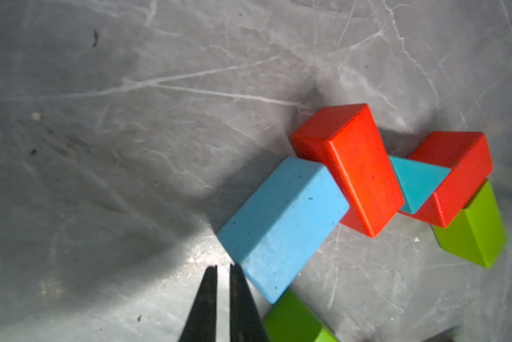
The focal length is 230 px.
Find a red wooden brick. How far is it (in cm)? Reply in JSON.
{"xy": [338, 140], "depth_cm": 10.5}
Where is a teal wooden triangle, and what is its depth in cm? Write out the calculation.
Location: (419, 177)
Endpoints: (408, 212), (420, 162)
Size in the image = √((420 - 408)² + (212 - 162)²) = 51 px
True size ≈ 2.7 cm
Distance from the camera = focal length · true size / size in the image = 230 · 2.7 / 51 = 12.2 cm
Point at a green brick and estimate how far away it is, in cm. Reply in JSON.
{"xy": [474, 237], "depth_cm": 15.6}
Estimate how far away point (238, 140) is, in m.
0.118
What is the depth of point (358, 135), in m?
0.108
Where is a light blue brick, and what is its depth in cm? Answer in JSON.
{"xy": [275, 232], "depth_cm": 9.7}
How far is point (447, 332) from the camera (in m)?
0.206
